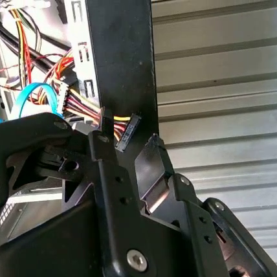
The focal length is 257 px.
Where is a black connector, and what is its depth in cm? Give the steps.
Position in the image: (125, 129)
Opposite edges: (119, 150), (137, 115)
Size in the image = sqrt((137 - 119)^2 + (150 - 115)^2) = 39 px
Physical size: about 2.4 cm
Distance from the camera = focal length * physical size / size in the image = 257 * 2.4 / 39 = 15.8 cm
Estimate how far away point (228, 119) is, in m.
0.339
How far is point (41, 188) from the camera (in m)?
0.216
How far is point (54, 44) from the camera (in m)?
0.306
